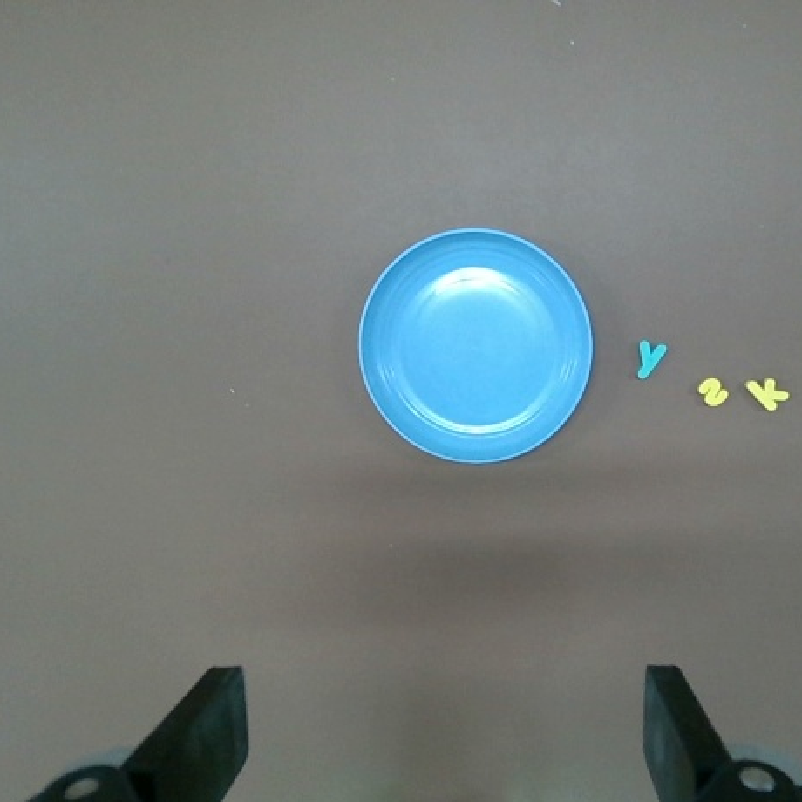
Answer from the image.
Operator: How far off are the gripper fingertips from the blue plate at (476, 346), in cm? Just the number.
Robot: 44.2
